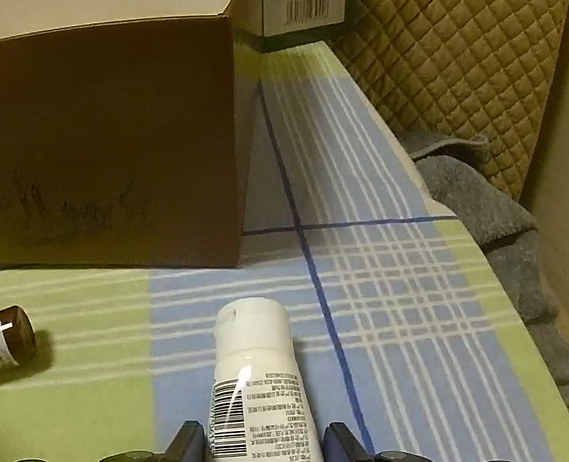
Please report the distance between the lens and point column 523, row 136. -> approx. 70.6 centimeters
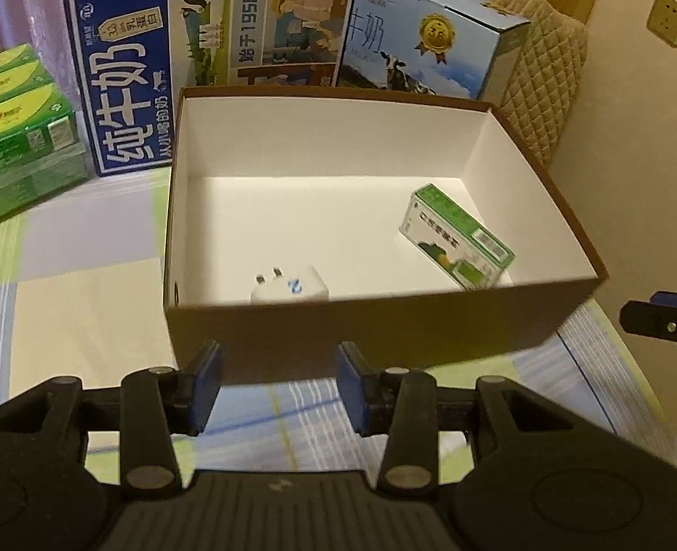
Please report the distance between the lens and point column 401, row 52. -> approx. 49.3 centimeters
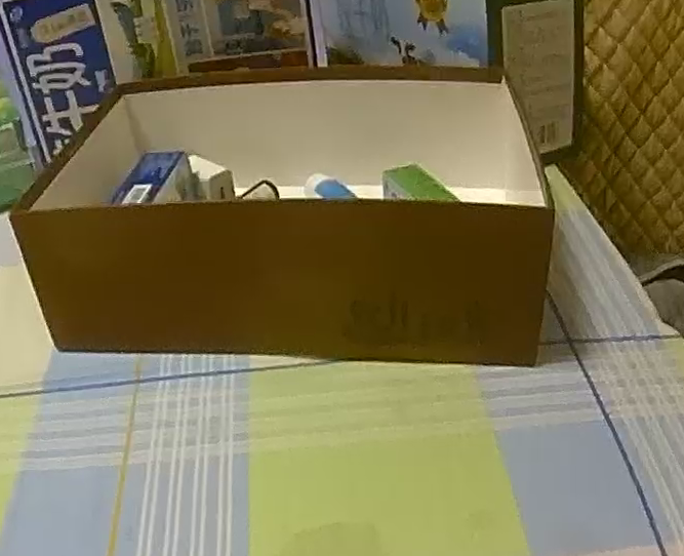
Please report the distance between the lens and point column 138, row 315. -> approx. 51.1 centimeters
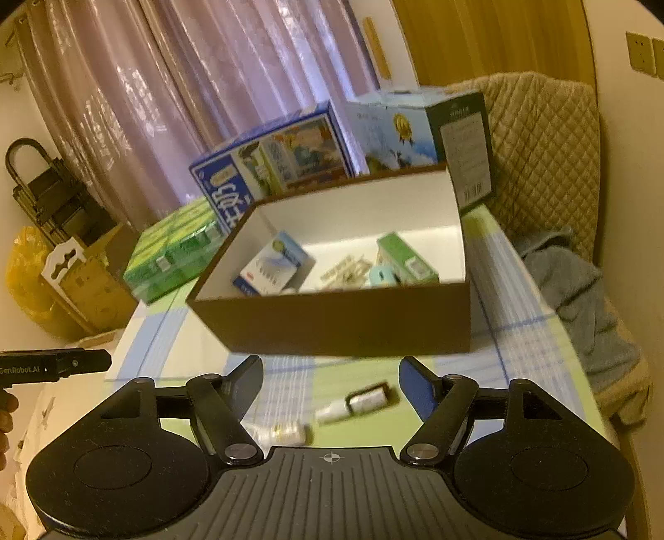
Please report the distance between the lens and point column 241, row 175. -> approx. 53.0 centimeters
